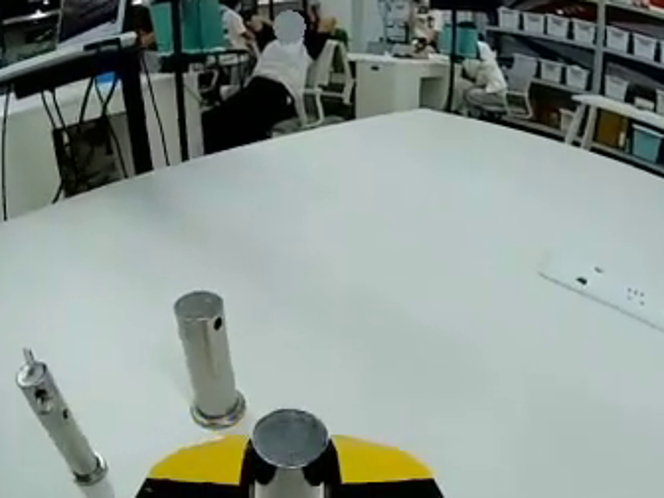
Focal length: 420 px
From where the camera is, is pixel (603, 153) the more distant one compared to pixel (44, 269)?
Yep.
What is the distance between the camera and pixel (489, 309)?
About 0.27 m.
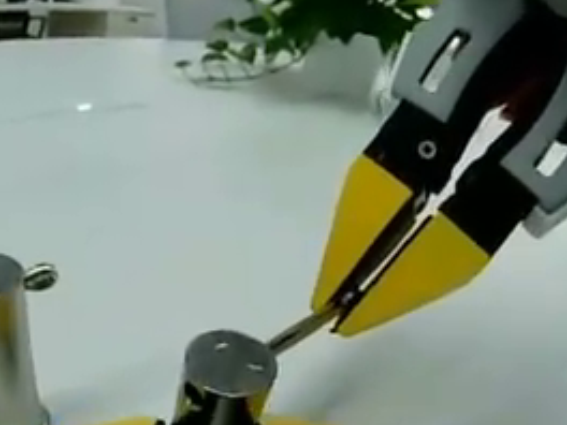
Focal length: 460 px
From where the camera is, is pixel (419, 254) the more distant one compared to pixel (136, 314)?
Nope.
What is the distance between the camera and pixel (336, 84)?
About 0.82 m.
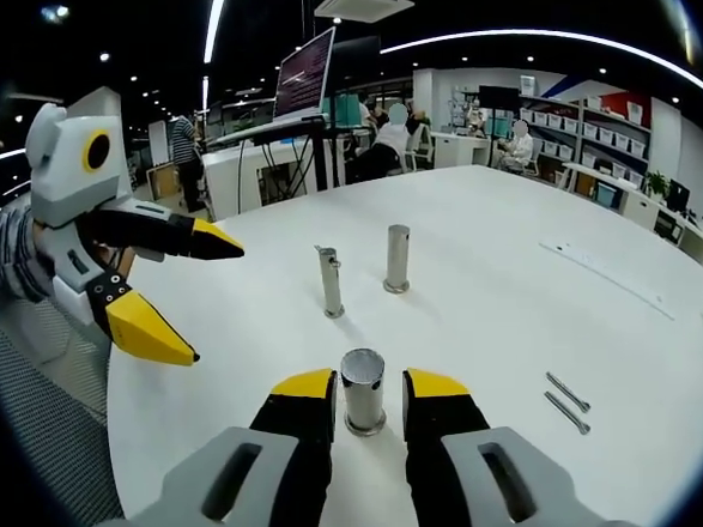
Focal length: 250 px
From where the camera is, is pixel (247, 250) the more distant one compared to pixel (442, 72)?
Nope.
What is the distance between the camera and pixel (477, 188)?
About 0.59 m.
